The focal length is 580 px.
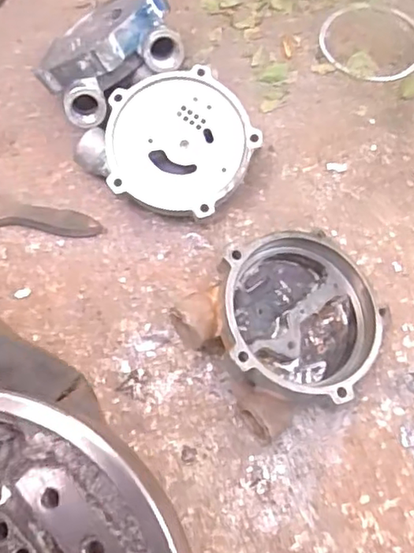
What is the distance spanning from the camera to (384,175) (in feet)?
2.32

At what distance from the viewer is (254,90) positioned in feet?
2.53

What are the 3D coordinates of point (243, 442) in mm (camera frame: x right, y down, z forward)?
(36, 165, 583)

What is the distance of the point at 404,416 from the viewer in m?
0.59

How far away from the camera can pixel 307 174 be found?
715mm

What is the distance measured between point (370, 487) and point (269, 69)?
1.753ft

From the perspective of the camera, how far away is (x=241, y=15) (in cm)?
83.1

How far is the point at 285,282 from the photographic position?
621 millimetres

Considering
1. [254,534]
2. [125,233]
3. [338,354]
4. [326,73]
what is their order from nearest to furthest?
1. [254,534]
2. [338,354]
3. [125,233]
4. [326,73]

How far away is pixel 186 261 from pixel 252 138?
15.9 cm

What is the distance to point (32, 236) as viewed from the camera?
27.13 inches

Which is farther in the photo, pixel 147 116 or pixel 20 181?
pixel 20 181

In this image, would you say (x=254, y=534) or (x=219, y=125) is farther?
(x=219, y=125)

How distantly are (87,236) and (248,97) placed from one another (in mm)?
286

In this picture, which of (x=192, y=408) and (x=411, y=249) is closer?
(x=192, y=408)

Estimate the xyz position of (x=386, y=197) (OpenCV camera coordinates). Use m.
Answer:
(0.217, -0.095, 0.693)

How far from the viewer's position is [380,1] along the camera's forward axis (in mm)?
832

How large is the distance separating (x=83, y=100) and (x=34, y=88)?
12.9 cm

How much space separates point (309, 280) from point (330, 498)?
21.8 centimetres

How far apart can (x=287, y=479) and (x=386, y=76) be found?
0.54 metres

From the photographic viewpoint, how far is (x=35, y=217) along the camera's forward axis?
686 mm

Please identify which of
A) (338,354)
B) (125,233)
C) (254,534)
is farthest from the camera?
(125,233)

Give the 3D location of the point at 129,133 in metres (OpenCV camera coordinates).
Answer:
(-0.088, -0.163, 0.660)
